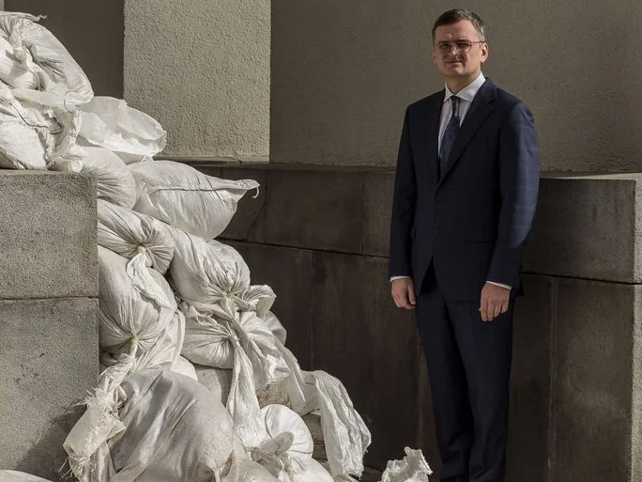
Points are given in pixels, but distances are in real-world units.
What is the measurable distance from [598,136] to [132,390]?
2450 mm

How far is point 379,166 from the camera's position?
771cm

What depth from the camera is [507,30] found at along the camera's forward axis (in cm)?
681

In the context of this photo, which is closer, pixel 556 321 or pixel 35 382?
pixel 35 382

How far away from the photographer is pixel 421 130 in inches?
243

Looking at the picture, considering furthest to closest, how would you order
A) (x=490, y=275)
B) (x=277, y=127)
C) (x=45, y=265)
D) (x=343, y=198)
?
(x=277, y=127) → (x=343, y=198) → (x=490, y=275) → (x=45, y=265)

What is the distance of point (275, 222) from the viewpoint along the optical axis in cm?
811

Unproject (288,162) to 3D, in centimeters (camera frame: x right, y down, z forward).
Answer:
(-19, -46, 877)

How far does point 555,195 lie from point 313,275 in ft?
6.95

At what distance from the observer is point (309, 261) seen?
7812mm

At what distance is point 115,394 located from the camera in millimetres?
4839

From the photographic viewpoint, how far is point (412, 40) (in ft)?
24.8

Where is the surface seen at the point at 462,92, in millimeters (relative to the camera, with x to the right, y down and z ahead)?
(566, -593, 6019)

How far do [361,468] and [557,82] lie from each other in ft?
6.26

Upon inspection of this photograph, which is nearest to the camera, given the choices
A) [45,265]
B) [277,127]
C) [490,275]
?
[45,265]

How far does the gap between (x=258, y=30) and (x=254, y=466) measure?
5.19 meters

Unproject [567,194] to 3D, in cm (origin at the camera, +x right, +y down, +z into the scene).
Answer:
(97, -18, 588)

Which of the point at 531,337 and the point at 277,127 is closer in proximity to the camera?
the point at 531,337

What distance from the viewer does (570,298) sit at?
590cm

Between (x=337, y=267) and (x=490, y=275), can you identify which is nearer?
(x=490, y=275)

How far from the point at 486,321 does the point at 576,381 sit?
425mm

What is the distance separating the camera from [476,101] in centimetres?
597

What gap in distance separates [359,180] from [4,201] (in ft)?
8.89
